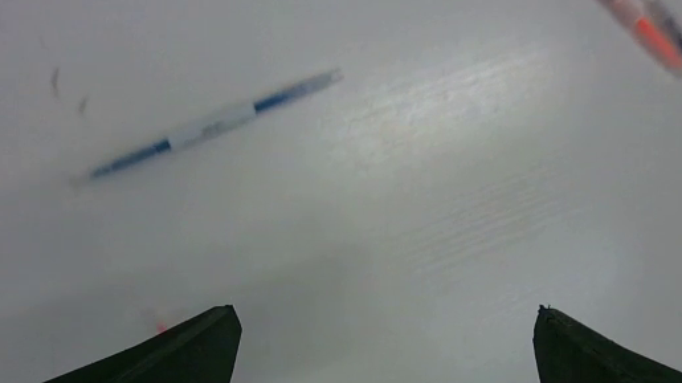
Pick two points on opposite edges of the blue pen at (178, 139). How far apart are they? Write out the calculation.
True span ≈ 15.0 cm
Edges: (82, 178), (339, 75)
Span in pixels = √((339 − 82)² + (178 − 75)²) = 277 px
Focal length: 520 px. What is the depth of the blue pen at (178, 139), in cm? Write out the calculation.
Distance = focal length × true span / span in pixels = 520 × 15.0 / 277 = 28.2 cm
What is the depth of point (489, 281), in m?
0.342
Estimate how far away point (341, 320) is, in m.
0.322
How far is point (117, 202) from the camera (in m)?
0.281
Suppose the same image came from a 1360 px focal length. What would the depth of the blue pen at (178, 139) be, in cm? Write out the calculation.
Distance = focal length × true span / span in pixels = 1360 × 15.0 / 277 = 73.6 cm
